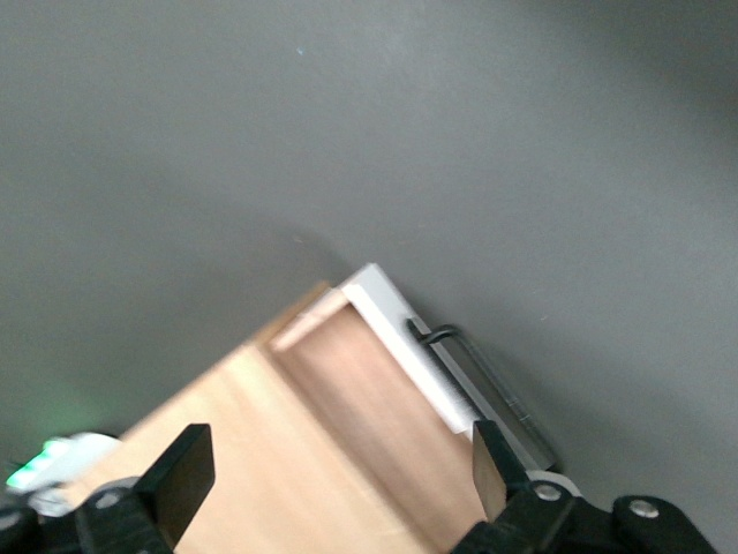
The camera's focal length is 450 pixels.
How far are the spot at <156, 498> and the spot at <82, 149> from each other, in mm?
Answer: Approximately 577 millimeters.
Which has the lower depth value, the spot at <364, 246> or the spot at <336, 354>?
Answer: The spot at <336, 354>.
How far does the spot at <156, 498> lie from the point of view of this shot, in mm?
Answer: Approximately 114 millimeters.
